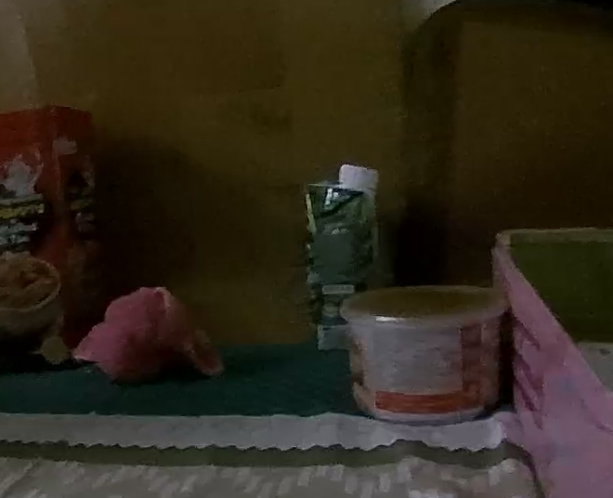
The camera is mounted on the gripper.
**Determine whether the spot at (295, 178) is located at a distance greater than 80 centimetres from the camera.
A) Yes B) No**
B

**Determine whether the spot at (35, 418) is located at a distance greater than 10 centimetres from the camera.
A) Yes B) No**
A

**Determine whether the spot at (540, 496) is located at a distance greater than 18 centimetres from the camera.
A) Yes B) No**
A

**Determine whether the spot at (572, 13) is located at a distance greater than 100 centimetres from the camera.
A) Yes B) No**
B

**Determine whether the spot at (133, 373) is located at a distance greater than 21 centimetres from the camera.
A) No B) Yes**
B

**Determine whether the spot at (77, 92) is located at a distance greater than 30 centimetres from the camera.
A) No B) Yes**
B

